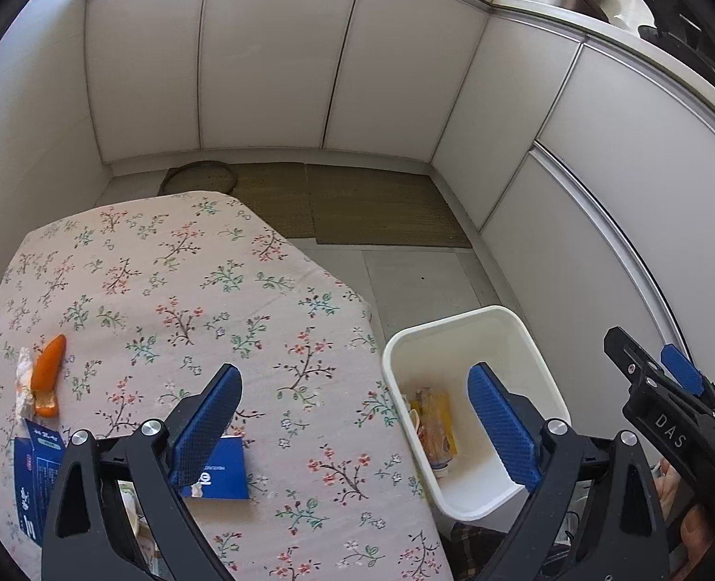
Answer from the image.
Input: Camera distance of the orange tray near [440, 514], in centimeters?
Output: This image doesn't seem to have an orange tray in it.
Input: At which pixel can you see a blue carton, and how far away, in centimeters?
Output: [222, 470], 18.1 cm
